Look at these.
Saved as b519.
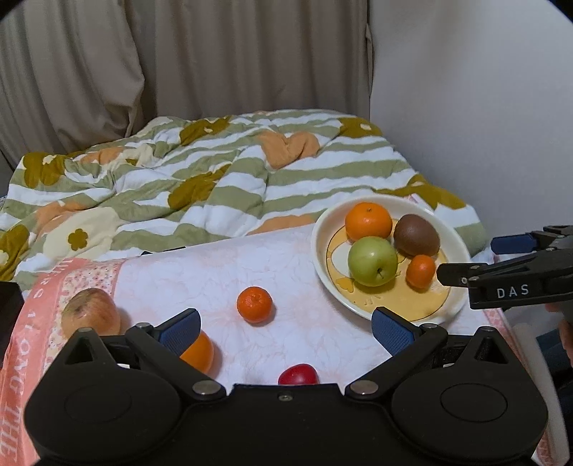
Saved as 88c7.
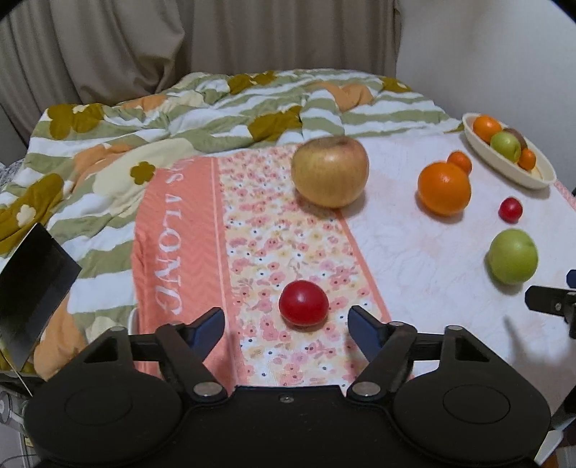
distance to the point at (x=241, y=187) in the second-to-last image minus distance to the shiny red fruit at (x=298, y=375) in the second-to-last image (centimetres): 46.6
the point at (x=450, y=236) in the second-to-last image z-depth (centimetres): 31.0
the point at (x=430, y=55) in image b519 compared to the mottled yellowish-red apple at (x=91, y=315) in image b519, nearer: mottled yellowish-red apple at (x=91, y=315) in image b519
